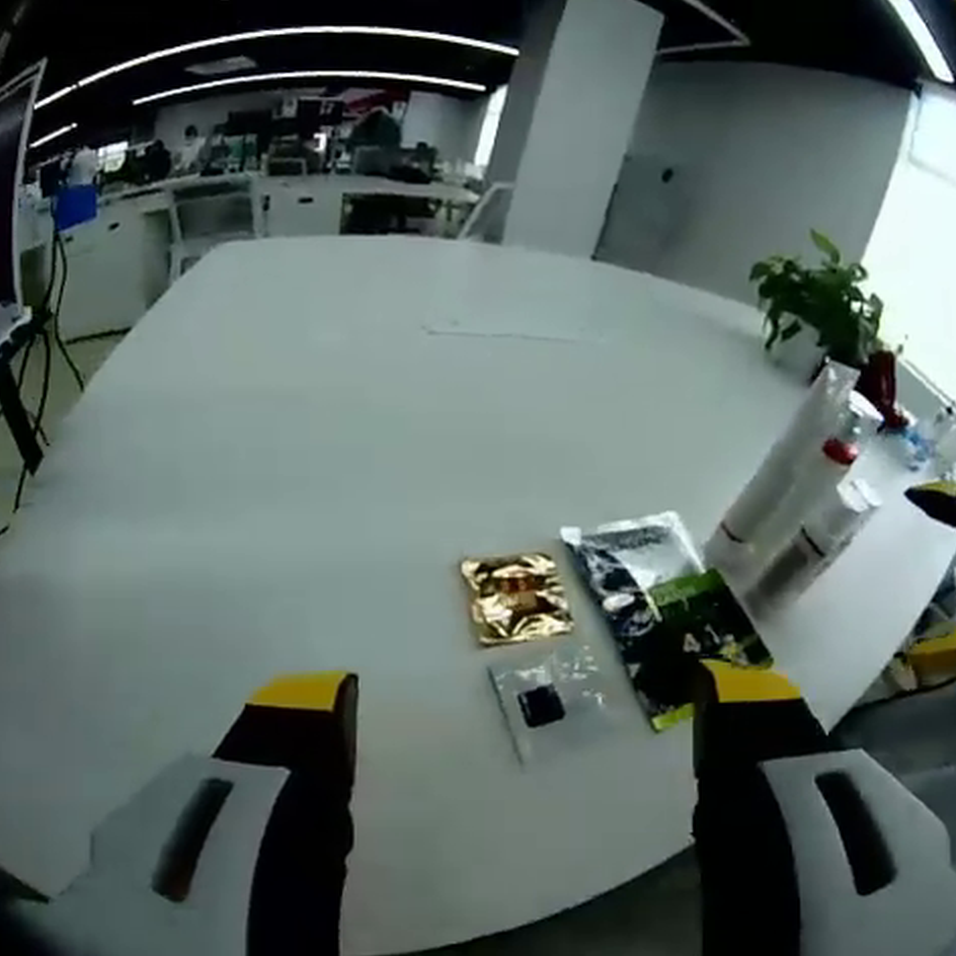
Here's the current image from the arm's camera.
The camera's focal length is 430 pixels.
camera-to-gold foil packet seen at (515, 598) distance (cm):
26.3
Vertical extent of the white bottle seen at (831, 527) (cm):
12.4
